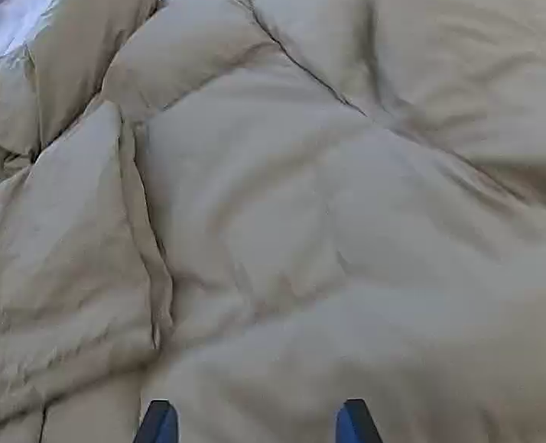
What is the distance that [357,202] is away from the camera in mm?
165

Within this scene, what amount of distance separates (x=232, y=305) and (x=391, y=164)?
0.078m

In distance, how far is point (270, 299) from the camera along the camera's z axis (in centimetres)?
16.6

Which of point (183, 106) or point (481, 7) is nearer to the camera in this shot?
point (481, 7)

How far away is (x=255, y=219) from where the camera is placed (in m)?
0.183

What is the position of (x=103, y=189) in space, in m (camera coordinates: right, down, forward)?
(-0.076, -0.016, 0.205)

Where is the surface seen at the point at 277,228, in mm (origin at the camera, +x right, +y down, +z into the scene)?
(2, 3, 177)

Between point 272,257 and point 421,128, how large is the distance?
72 mm

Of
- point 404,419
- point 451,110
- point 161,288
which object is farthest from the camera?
point 161,288

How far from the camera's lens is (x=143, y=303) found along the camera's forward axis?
18.7cm

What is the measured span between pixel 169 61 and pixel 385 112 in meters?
0.124

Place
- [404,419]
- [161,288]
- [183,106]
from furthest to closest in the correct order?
1. [183,106]
2. [161,288]
3. [404,419]

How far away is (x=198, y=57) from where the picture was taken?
0.761 feet

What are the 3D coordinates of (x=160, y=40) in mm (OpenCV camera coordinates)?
(-61, -103, 246)

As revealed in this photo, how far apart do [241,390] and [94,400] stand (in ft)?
0.245

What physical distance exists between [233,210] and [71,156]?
0.326 ft

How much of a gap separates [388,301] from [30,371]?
0.162m

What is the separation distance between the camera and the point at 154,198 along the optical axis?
217 millimetres

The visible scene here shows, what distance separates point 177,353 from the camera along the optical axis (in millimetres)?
177

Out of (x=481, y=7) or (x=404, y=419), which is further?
(x=481, y=7)

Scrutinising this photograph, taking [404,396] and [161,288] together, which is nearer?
[404,396]

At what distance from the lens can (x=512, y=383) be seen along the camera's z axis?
0.381ft

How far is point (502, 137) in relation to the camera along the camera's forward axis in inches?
5.73
